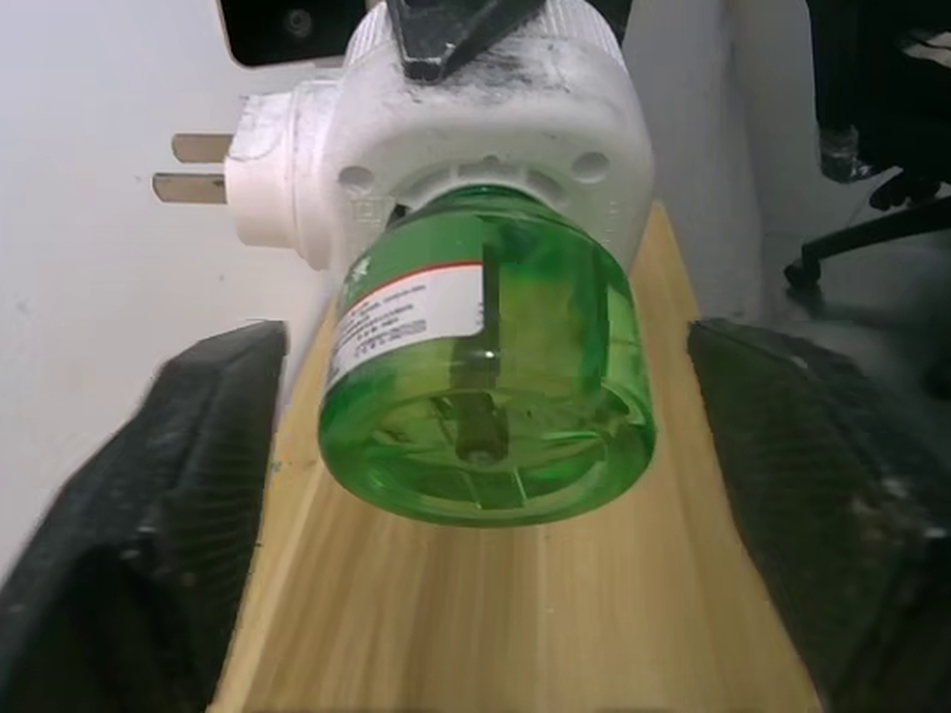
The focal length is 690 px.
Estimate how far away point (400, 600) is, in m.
0.321
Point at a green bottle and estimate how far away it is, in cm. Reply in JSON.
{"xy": [489, 396], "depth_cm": 8.1}
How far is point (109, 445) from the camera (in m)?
0.068
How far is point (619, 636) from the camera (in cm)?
26.6
